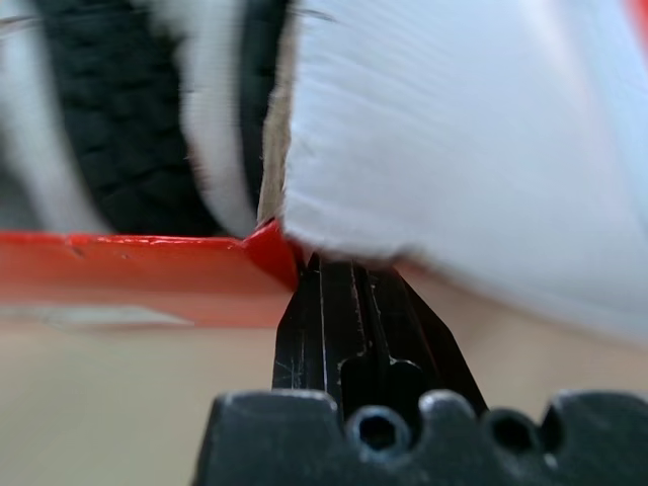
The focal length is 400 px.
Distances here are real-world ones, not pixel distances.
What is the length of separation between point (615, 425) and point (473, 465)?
1.8cm

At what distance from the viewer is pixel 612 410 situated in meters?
0.049

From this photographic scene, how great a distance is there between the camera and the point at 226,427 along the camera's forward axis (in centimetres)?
4.7

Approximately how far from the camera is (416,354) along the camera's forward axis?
6.3 centimetres

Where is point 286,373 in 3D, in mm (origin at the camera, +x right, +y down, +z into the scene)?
(-5, 20, 61)

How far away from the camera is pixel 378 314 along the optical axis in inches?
2.66

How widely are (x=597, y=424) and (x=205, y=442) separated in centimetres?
4.7

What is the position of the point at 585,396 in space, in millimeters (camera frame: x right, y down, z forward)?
(34, 20, 50)

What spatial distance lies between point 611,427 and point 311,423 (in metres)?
0.036

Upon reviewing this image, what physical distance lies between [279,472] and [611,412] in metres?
0.041

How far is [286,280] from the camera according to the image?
0.082 metres

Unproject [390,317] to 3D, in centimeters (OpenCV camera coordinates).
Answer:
(1.2, 1.3, 6.7)

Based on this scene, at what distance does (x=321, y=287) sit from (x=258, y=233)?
0.64 inches

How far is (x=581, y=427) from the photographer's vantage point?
0.156ft

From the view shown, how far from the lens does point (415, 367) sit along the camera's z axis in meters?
0.061

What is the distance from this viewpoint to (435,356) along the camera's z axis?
6.4 centimetres

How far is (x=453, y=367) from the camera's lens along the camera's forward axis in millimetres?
63
